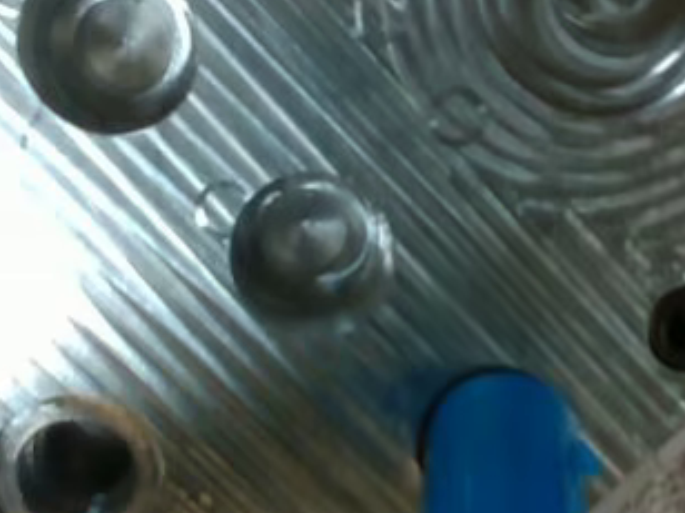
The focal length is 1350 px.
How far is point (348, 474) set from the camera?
0.156 metres

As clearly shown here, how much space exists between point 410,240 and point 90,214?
0.035 meters

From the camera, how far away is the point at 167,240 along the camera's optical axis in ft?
0.495

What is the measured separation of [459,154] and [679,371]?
37 millimetres

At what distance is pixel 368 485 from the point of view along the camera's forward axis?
157 millimetres

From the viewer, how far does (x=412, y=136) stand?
0.151m

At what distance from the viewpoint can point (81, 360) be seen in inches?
5.99

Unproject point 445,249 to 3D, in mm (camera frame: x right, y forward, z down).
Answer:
(12, 153, -1)

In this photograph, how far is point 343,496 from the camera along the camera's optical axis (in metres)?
0.157

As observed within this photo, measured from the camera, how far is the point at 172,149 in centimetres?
15.0

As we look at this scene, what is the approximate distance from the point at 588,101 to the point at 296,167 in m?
0.034

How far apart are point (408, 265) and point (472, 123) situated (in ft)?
0.057

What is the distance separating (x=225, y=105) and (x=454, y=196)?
2.7 cm

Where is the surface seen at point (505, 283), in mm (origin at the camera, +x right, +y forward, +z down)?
(19, 155, 3)

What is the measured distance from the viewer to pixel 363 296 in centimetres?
15.3

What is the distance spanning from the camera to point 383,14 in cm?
14.9

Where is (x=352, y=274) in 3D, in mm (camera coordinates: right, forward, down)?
(1, 153, 2)
